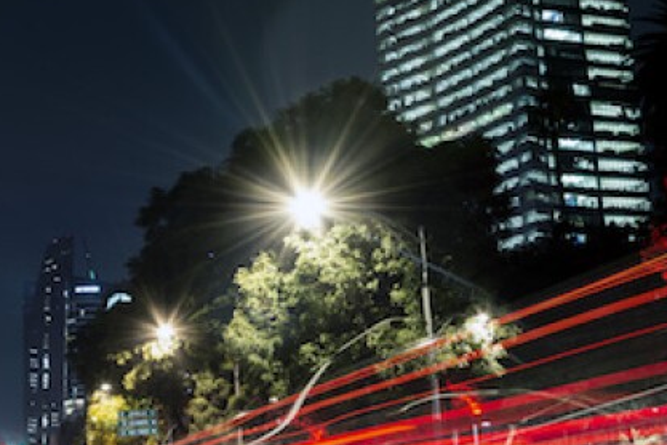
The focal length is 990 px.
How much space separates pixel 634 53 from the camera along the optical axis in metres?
18.1

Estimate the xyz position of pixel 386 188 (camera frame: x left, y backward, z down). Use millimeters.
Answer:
(-1672, -31988, -1085)

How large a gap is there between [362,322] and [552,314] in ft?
21.0

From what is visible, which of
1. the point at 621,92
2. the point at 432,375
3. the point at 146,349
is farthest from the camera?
the point at 146,349

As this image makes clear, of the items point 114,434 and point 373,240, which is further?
point 114,434

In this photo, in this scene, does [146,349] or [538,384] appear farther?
[146,349]

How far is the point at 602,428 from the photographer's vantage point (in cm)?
2776

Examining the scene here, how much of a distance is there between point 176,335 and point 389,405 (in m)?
11.2

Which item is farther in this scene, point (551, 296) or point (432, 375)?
point (551, 296)

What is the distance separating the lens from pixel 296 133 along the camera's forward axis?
3410 centimetres

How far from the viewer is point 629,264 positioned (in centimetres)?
2787

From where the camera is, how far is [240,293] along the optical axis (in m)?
35.7

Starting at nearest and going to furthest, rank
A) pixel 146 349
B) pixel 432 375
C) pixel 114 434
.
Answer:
pixel 432 375 < pixel 146 349 < pixel 114 434

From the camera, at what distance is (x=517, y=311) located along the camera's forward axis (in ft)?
93.4

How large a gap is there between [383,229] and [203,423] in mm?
12031

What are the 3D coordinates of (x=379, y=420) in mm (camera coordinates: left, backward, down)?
(-1545, -32993, 6623)

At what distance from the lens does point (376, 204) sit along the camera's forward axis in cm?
3204

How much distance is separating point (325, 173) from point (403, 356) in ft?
27.9

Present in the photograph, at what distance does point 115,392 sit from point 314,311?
70.7ft

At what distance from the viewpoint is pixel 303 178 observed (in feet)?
109

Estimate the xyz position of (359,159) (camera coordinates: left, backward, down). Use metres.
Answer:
(-0.81, -32.38, -2.03)

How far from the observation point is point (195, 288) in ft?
127

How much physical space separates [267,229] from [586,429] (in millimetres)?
13975
